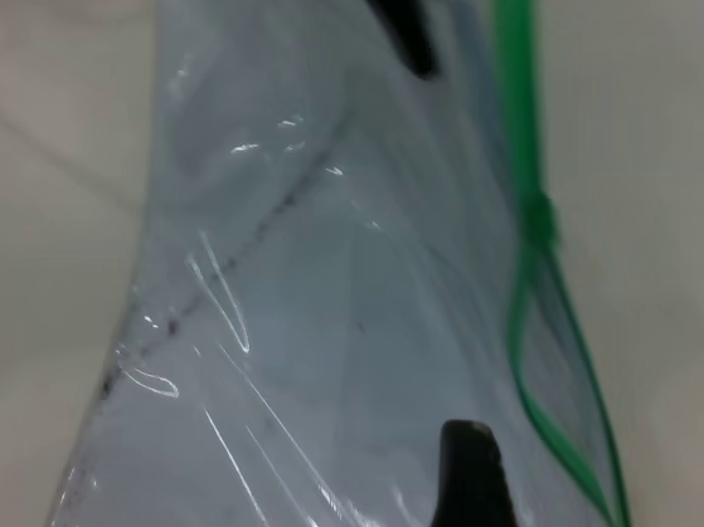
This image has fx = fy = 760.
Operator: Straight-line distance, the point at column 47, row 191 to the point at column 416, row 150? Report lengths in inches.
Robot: 7
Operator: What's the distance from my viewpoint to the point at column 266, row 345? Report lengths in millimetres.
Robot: 351
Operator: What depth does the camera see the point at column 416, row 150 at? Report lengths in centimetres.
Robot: 38
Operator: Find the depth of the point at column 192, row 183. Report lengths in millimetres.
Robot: 374
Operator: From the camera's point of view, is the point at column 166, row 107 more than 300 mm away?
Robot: Yes
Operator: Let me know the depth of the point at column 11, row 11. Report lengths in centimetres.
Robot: 40
